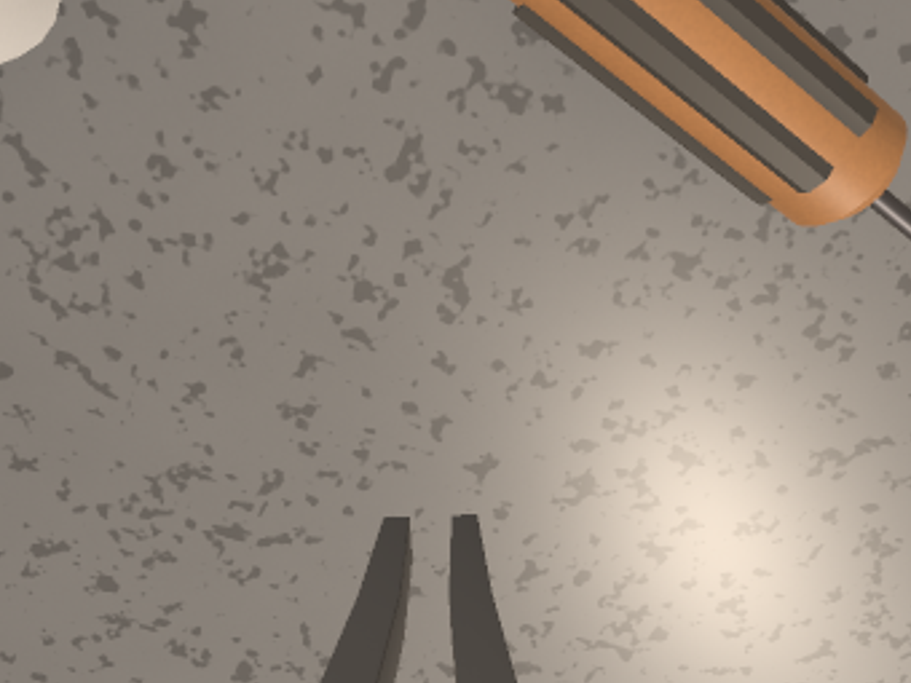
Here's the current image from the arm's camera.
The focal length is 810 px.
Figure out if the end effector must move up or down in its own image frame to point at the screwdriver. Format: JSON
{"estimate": "up"}
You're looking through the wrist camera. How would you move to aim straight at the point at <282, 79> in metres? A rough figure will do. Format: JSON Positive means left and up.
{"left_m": 0.02, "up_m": 0.08}
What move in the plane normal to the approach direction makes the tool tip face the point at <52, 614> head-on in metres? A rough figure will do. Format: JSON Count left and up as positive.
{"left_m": 0.08, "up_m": -0.03}
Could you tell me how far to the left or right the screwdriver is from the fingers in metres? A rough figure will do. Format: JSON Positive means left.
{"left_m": -0.04}
